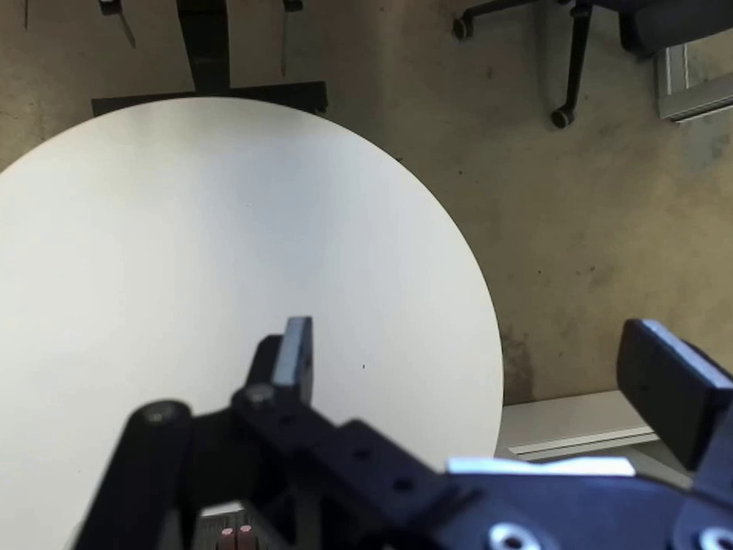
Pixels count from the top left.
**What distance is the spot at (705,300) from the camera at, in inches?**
74.0

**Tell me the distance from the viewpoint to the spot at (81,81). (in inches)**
54.8

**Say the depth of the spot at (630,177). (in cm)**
180.2

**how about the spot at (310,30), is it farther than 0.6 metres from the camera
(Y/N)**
Y.

